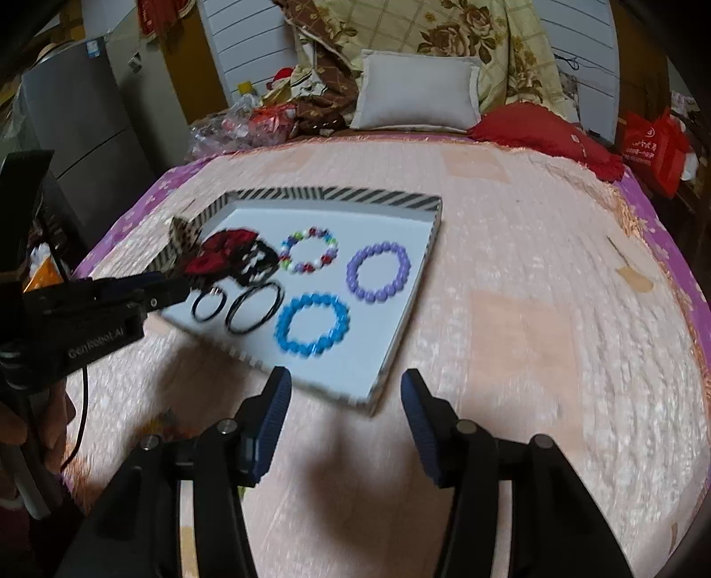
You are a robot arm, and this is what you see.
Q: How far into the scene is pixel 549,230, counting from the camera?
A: 10.0in
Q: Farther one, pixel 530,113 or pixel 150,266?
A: Pixel 530,113
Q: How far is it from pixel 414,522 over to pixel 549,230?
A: 13.1in
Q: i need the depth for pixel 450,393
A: 6.6in
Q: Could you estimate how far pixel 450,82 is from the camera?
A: 23.5in
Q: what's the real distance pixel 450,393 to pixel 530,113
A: 28.0in
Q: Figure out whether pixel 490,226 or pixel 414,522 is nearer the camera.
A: Pixel 414,522
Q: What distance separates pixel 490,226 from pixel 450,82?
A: 28.0in
